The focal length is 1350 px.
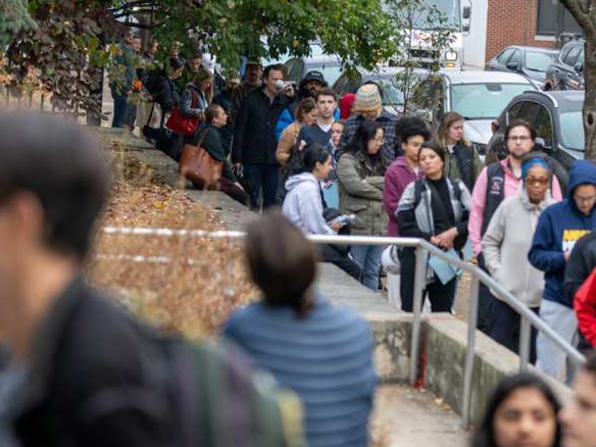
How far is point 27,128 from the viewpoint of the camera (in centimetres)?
191

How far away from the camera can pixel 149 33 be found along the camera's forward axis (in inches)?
697

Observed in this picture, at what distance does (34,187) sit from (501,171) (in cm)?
725

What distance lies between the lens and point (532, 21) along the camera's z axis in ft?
160

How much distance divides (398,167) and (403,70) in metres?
9.53

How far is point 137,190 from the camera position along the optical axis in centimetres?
1275

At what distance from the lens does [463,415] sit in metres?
7.51

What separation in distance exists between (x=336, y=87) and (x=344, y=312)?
1682 cm

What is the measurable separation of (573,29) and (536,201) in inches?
1712

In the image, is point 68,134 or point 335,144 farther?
point 335,144

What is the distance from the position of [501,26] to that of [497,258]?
41.6 meters

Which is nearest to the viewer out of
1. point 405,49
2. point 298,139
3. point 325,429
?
point 325,429

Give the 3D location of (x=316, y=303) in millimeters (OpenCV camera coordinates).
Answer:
(53, 223, 3761)

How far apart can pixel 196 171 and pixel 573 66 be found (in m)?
20.7

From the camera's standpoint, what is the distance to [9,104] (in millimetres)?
11705

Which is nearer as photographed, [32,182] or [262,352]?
[32,182]

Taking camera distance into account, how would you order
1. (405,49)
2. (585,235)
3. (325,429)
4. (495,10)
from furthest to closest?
(495,10)
(405,49)
(585,235)
(325,429)

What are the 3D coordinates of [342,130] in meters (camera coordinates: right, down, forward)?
(0.43, -0.91, 13.04)

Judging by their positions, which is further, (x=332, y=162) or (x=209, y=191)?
(x=209, y=191)

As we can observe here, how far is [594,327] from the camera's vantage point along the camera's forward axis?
681 cm

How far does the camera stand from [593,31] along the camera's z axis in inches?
579

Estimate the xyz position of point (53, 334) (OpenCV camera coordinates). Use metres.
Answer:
(-0.34, 0.15, 1.89)

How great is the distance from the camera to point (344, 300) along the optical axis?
8.65 meters
